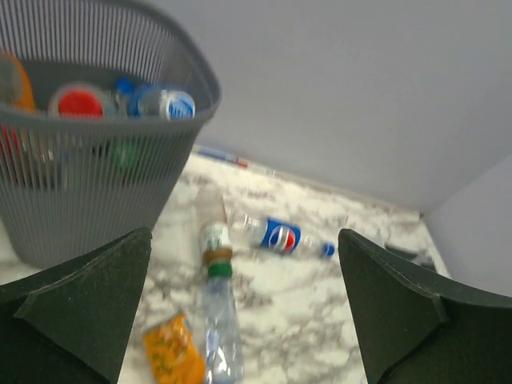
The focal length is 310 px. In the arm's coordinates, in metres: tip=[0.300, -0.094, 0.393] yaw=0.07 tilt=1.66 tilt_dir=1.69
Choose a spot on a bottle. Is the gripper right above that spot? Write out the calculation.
Bottle: at (225, 358)
Spot straight below the gripper: below the picture
Offset right in the picture ≈ 0.111 m
Offset up in the picture ≈ 0.058 m
Picture right, in the arm's axes = (cos(yaw), sin(yaw)) = (cos(0.07), sin(0.07)) = (0.998, 0.070)
Picture up, in the arm's axes = (-sin(yaw), cos(yaw)) = (-0.070, 0.998)
Move = offset right * picture right + offset up * picture up = 0.111 * (0.998, 0.070) + 0.058 * (-0.070, 0.998) = (0.107, 0.066) m
Target = tip + move = (0.300, -0.094) + (0.107, 0.066) = (0.407, -0.028) m
Distance to move = sqrt(0.107^2 + 0.066^2) = 0.126 m
Lined up (within 0.02 m)? 0.126 >= 0.02, so no
